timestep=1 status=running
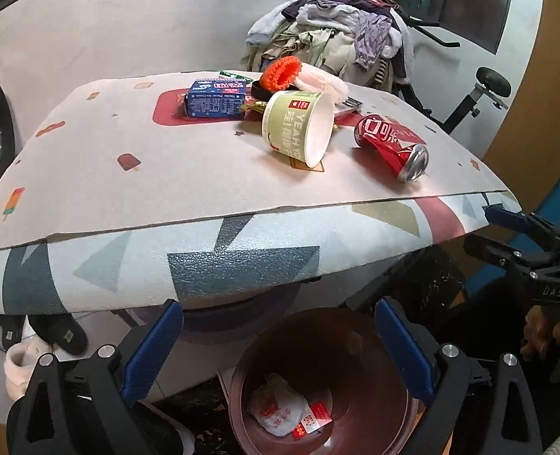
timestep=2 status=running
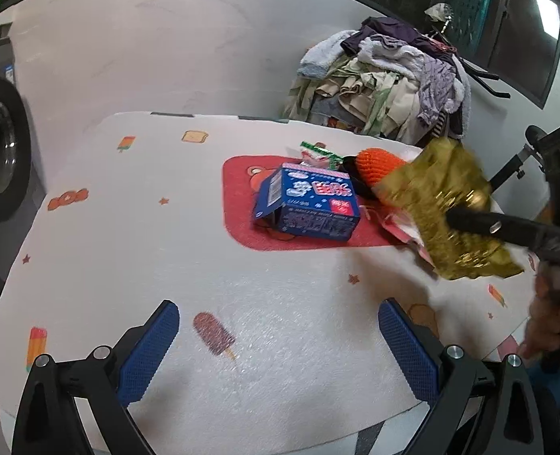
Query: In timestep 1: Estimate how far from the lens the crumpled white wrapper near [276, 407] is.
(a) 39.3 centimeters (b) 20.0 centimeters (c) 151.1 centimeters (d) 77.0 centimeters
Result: a
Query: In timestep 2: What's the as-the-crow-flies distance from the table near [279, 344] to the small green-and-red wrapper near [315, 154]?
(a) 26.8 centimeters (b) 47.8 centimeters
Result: a
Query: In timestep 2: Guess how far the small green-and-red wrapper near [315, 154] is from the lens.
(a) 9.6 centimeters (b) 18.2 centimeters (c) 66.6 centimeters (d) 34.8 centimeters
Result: d
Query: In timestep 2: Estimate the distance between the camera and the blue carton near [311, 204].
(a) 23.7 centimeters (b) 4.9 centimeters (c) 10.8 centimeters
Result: a
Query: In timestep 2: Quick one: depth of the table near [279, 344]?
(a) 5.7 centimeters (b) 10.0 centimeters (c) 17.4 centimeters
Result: c
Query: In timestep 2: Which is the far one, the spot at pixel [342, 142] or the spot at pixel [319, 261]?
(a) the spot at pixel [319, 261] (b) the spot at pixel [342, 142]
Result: b
